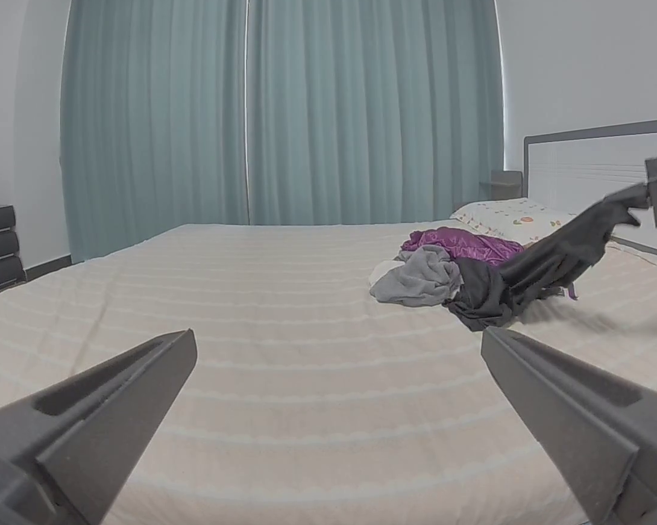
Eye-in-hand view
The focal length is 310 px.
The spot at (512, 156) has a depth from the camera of 1.69 m.
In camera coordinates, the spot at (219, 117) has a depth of 1.79 m.
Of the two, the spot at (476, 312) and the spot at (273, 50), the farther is the spot at (273, 50).
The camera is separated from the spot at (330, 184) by 1.90 m.
